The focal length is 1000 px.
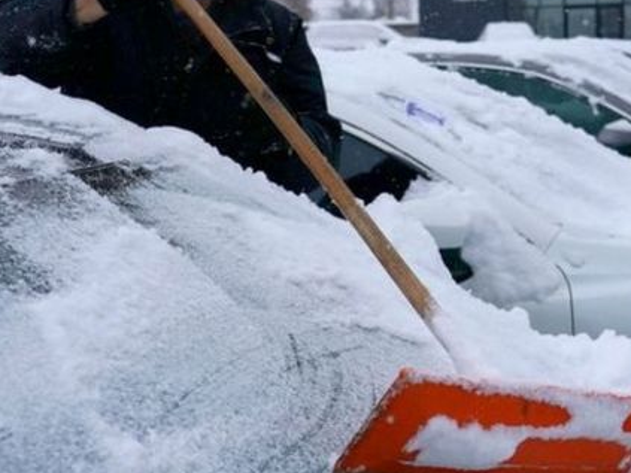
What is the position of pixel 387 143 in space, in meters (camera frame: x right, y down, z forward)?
(0.23, -0.30, 3.24)

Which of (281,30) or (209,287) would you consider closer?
(209,287)

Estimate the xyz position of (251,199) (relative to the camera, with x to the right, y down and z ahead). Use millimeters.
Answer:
(-132, -78, 2104)

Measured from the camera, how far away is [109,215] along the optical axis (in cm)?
167

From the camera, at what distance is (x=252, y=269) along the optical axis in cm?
176

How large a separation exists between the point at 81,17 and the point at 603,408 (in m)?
1.62

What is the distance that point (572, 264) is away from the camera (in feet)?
9.82

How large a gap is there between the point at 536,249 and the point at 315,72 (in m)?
0.85

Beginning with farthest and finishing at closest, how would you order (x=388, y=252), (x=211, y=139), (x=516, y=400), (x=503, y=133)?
(x=503, y=133), (x=211, y=139), (x=388, y=252), (x=516, y=400)

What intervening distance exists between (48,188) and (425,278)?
2.91 ft

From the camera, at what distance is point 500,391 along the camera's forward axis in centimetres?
136

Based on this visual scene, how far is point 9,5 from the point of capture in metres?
2.68

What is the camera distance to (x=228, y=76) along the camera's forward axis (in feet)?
9.00

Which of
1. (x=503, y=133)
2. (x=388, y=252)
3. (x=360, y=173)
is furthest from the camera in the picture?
(x=503, y=133)

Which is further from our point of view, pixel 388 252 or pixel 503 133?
pixel 503 133

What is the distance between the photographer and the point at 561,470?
1.43 metres

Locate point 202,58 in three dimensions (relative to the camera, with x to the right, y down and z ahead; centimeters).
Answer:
(-30, -47, 266)

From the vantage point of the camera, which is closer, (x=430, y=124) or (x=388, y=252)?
(x=388, y=252)

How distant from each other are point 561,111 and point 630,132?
139 cm

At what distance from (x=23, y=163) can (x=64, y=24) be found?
0.88 metres

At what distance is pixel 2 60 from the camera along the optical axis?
2.57 metres

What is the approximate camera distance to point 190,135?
220cm

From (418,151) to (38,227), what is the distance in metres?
1.93
